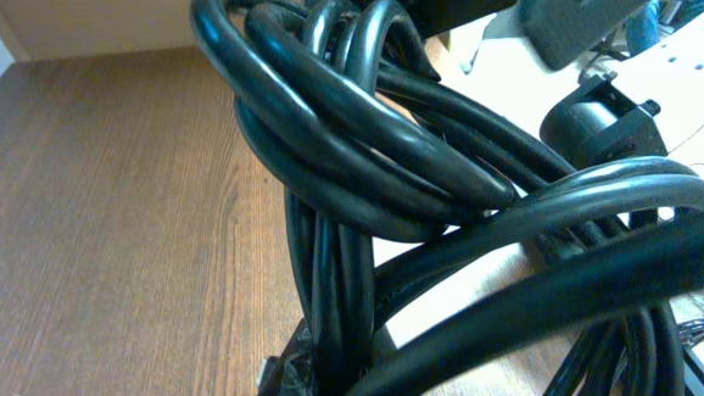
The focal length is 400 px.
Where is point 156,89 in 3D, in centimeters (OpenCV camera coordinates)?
(-32.8, -18.2, 65.9)

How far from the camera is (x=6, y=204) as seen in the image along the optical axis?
0.48m

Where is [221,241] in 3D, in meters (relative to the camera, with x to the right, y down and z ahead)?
(-0.145, 0.049, 0.436)

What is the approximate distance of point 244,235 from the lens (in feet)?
1.45

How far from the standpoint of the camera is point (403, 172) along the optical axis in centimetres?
7.4

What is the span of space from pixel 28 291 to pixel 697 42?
0.63 meters

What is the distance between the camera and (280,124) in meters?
0.07

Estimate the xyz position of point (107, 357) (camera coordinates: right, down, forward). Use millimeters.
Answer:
(-218, 143, 348)

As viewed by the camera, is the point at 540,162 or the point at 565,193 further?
the point at 540,162

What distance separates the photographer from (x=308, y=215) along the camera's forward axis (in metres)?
0.08

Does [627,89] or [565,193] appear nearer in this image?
[565,193]

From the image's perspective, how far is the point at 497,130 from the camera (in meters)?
0.10

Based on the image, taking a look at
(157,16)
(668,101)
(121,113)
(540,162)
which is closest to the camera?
(540,162)

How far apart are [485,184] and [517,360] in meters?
0.33

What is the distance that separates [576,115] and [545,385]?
0.23 meters

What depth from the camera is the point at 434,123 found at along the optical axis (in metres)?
0.10

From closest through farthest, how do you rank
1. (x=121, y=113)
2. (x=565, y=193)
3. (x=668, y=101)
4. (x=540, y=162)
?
1. (x=565, y=193)
2. (x=540, y=162)
3. (x=668, y=101)
4. (x=121, y=113)

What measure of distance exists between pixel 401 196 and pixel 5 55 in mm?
950

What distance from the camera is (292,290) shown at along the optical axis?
0.39 metres

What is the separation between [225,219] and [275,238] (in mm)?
67

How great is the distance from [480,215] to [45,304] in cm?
46.1

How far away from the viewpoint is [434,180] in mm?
73

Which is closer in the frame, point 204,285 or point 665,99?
point 665,99
